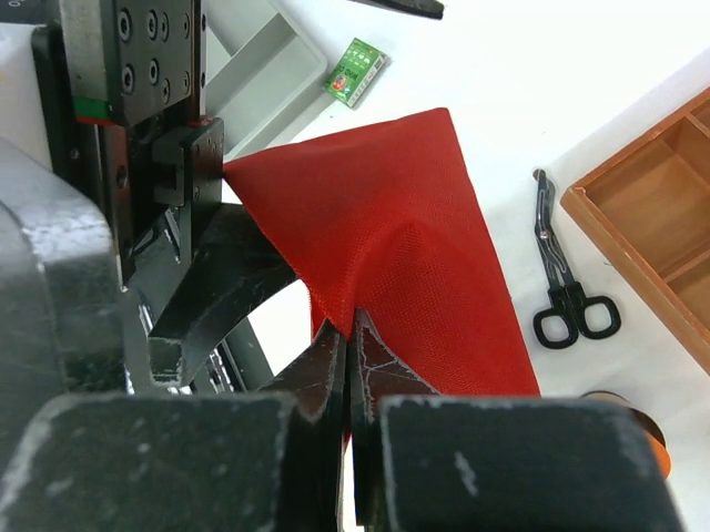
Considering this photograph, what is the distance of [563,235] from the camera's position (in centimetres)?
35.0

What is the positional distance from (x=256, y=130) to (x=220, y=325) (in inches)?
12.56

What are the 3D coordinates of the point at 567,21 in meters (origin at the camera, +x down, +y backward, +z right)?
(-0.210, -0.365, 0.181)

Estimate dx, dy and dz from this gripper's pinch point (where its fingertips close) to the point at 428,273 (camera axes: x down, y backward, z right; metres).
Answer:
(-0.015, -0.011, 0.029)

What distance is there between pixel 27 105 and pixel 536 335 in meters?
0.35

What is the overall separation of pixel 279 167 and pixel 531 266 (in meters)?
0.26

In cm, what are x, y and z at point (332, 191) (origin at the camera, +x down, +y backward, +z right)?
(-2.8, -15.7, -0.8)

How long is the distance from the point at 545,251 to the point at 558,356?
8.5 centimetres

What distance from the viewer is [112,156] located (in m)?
0.10

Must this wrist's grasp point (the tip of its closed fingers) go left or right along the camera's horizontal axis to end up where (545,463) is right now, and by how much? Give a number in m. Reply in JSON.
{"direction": "right", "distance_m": 0.016}

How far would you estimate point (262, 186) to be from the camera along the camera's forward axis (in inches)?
6.14

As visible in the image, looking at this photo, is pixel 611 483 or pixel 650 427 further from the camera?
pixel 650 427

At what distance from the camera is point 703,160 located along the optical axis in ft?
1.00

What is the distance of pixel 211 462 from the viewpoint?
0.03 metres

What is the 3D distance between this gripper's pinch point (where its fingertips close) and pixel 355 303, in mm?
16

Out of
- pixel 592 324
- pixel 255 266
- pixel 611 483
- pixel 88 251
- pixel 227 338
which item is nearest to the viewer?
pixel 611 483

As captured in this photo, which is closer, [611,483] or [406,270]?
[611,483]

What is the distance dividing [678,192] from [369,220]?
300 millimetres

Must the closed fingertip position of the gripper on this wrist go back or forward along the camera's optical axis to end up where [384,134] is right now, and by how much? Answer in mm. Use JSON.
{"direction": "forward", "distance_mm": 47}

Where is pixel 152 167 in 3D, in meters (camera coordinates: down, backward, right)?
(-0.033, -0.142, -0.067)

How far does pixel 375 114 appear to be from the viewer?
41.4cm

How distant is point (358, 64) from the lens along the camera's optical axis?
0.40 meters

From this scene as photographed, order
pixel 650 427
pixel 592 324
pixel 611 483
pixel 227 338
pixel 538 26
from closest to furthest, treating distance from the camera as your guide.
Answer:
pixel 611 483
pixel 650 427
pixel 592 324
pixel 538 26
pixel 227 338

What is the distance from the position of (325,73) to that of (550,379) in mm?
341

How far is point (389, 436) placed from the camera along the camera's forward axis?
0.111 feet

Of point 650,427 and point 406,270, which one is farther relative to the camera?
point 650,427

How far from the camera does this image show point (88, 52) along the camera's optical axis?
0.08 m
